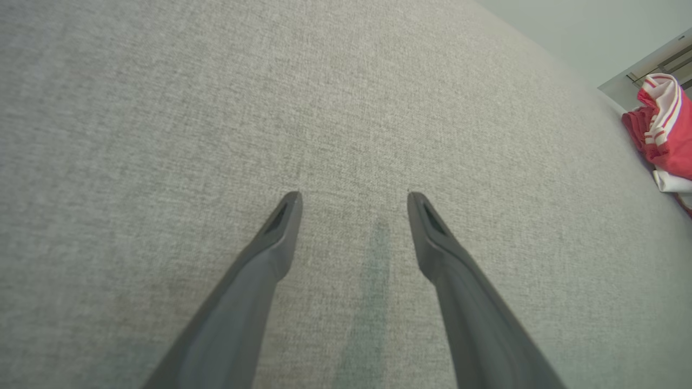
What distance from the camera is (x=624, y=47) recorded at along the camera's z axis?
61.3 cm

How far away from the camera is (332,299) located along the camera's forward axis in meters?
0.10

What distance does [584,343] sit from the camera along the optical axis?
15.2 centimetres

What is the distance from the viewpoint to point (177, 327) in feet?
0.26

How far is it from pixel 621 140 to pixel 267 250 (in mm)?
414

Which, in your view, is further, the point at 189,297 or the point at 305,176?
the point at 305,176

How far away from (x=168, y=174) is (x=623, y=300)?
0.29 m

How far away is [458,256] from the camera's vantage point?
7.4 cm

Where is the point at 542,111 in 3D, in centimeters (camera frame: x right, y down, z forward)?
(16.3, -6.4, 21.4)

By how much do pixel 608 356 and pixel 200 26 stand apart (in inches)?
11.78

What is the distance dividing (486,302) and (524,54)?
0.29 metres

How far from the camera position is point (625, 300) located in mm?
180

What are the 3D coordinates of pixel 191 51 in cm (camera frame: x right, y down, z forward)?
(-6.4, -5.7, 10.6)

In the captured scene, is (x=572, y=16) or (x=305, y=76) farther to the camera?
(x=572, y=16)

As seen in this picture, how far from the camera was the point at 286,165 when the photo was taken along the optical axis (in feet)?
0.35

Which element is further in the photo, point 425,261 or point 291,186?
point 291,186

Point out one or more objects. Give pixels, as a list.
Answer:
- bunched garment (664, 135)

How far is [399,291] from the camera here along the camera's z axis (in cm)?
11.1
